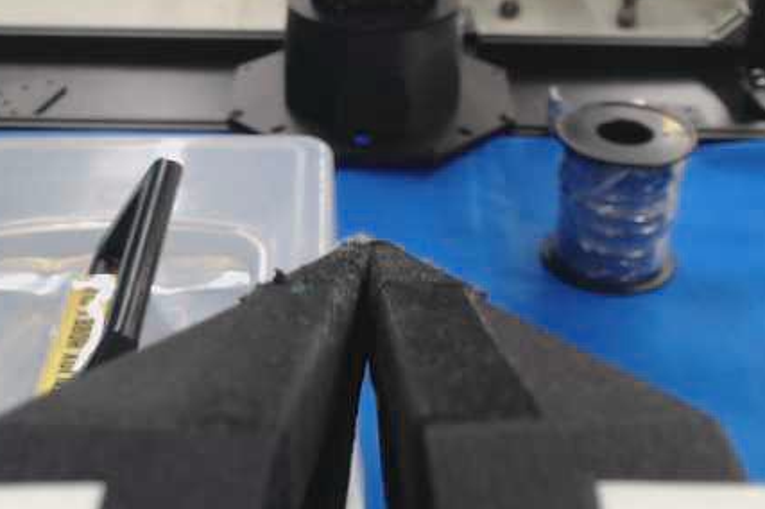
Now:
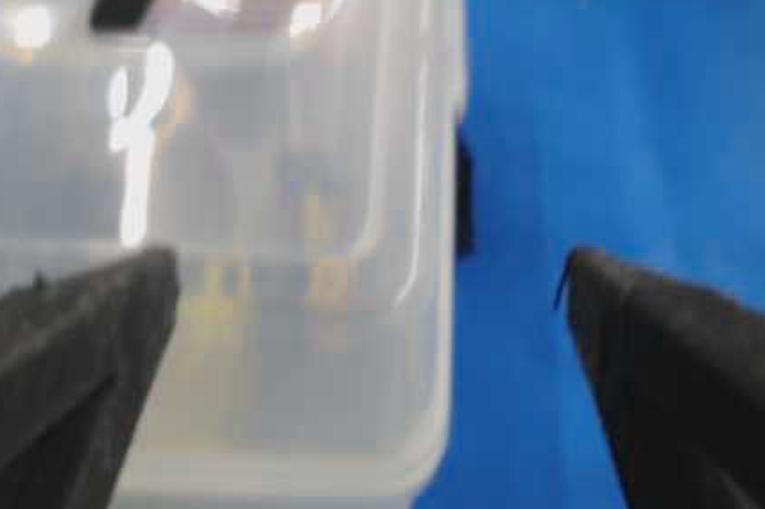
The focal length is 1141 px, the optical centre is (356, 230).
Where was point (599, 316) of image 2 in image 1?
on the gripper
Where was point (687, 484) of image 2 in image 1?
on the gripper
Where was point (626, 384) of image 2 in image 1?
on the gripper
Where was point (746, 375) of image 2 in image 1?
on the gripper
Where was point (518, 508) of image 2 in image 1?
out of view
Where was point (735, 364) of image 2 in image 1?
on the gripper
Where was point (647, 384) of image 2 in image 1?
on the gripper
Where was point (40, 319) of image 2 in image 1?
on the gripper
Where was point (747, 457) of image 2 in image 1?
on the gripper
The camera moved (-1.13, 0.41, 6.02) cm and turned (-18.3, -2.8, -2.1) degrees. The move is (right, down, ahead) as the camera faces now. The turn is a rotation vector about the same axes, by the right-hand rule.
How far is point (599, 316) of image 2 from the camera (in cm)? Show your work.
Match in image 1: it moves with the camera, so can't triangulate
Depth ≈ 14.6 cm
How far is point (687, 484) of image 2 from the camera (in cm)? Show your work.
Match in image 1: it moves with the camera, so can't triangulate
Depth ≈ 13.2 cm
